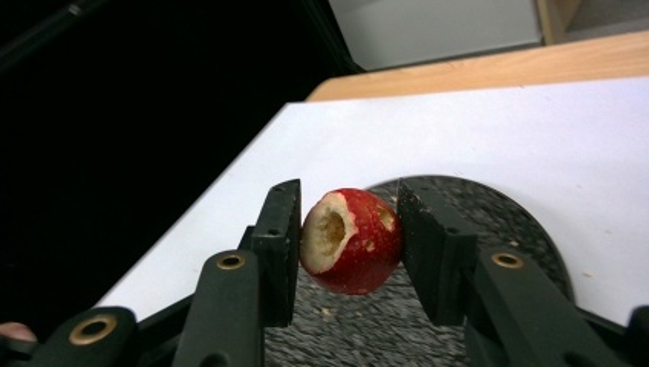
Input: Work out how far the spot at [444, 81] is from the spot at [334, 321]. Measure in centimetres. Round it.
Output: 31
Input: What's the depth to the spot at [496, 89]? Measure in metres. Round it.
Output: 0.32
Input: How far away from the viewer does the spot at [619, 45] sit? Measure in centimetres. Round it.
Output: 30
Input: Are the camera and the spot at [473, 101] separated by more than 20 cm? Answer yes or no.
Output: Yes
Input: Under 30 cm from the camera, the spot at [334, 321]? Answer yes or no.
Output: Yes
